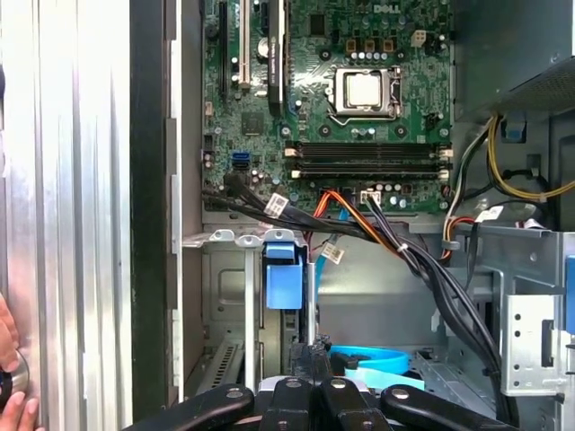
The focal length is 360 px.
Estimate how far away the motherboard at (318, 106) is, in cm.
35.9
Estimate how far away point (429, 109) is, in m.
0.353
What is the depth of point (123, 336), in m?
0.367
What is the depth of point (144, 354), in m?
0.194
